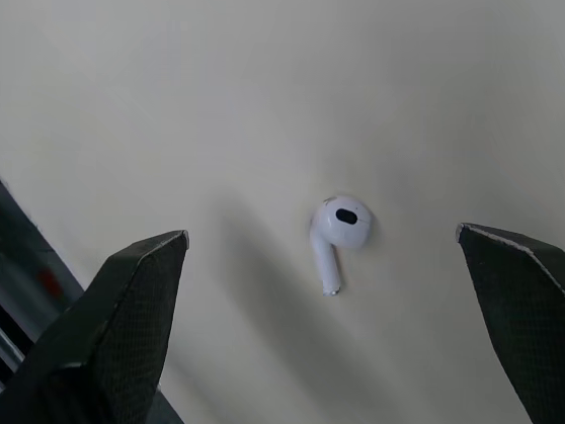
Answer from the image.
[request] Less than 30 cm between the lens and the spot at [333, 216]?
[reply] yes
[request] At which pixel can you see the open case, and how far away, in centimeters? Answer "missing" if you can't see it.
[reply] missing
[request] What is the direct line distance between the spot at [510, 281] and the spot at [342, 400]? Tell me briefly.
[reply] Around 8.4 cm, point to point.
